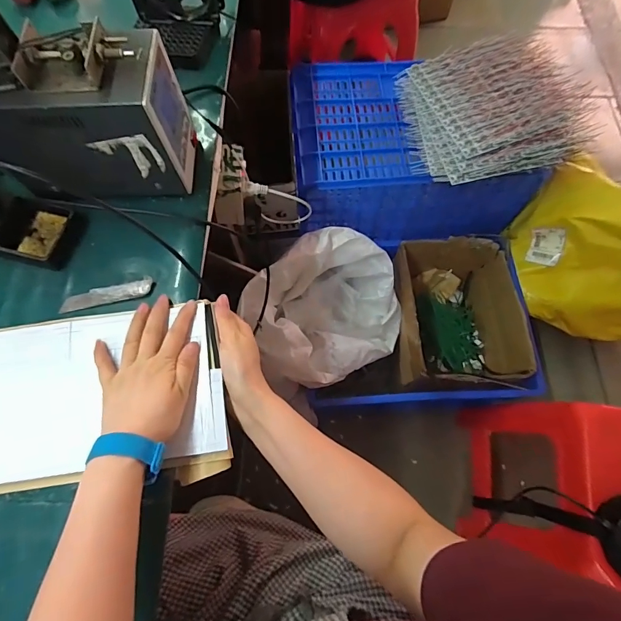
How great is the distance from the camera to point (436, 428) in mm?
1028

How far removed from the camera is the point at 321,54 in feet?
3.652

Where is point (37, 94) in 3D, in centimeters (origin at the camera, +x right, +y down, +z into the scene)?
(-24.3, -19.1, 34.3)

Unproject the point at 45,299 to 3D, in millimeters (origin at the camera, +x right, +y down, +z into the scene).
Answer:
(-295, -13, 430)

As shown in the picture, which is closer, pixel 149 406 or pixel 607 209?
pixel 149 406

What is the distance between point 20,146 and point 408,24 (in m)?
1.074

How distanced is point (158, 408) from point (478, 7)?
2149mm

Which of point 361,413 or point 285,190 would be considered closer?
point 285,190

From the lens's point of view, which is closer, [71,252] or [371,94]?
[71,252]

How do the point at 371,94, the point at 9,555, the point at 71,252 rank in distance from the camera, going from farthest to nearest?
the point at 371,94, the point at 71,252, the point at 9,555

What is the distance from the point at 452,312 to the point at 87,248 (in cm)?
92.2

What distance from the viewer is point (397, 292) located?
3.100 feet

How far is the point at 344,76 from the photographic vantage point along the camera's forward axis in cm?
95.0

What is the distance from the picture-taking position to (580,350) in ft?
3.425

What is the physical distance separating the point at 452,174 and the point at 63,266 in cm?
71.2

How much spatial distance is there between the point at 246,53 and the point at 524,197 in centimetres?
92.4

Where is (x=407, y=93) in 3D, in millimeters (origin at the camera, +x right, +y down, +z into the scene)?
(215, -482, 856)

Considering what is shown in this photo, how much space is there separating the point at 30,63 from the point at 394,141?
0.719 m

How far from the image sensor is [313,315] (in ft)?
2.806

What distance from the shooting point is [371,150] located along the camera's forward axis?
88.0cm

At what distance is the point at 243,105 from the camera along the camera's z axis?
4.247 feet

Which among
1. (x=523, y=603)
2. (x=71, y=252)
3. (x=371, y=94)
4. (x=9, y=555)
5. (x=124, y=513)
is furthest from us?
(x=371, y=94)

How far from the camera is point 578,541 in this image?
1.964ft
